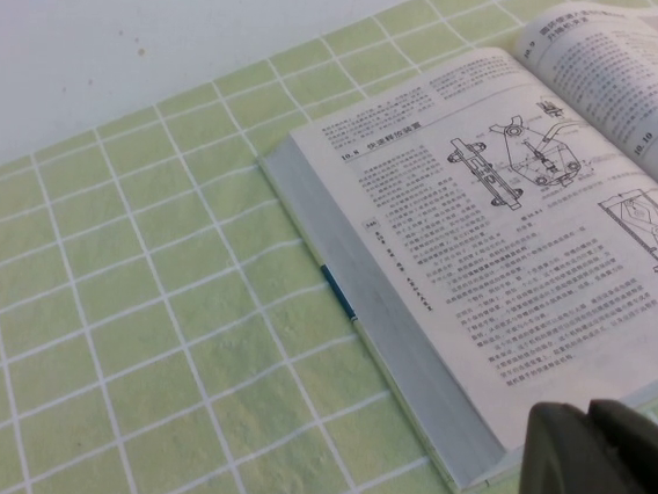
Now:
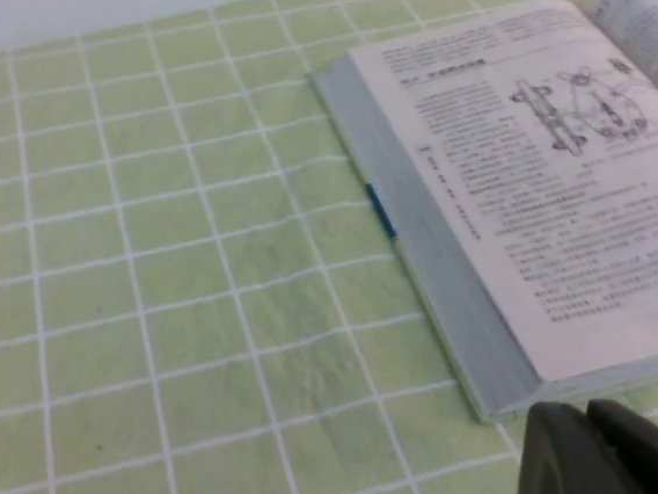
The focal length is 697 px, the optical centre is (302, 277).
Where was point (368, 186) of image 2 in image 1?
[323, 267]
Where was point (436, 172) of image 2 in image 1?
[384, 246]
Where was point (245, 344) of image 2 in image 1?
[222, 456]
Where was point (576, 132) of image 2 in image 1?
[512, 185]
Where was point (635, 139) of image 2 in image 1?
[570, 184]
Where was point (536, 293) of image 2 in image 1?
[490, 358]
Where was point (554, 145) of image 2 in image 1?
[492, 202]
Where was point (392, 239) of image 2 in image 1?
[351, 320]
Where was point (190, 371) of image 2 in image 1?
[173, 491]
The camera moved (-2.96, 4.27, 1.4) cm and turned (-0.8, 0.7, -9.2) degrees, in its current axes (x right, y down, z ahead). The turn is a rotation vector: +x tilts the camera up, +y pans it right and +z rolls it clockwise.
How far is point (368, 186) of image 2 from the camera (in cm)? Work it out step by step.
In image 1: (323, 267)
Lens distortion: small
Corrected for the turn = (323, 267) rotated by (0.8, -0.7, 9.2) degrees = (317, 260)
Shift in y = 260 - 186 = 74 px
Pixels from centre = 260 - 277 = -17 px
Depth = (focal length × move down - pixels from centre × move ahead) / shift = (697 × 4.27 - (-17) × 1.4) / 74 = (2976.19 - (-23.8)) / 74 = 2999.99 / 74 = 40.5 cm
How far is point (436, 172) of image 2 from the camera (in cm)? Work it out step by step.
In image 1: (384, 246)
Lens distortion: small
Corrected for the turn = (384, 246) rotated by (0.8, -0.7, 9.2) degrees = (380, 249)
Shift in y = 249 - 172 = 77 px
Pixels from centre = 249 - 277 = -28 px
Depth = (focal length × move down - pixels from centre × move ahead) / shift = (697 × 4.27 - (-28) × 1.4) / 77 = (2976.19 - (-39.2)) / 77 = 3015.39 / 77 = 39.2 cm
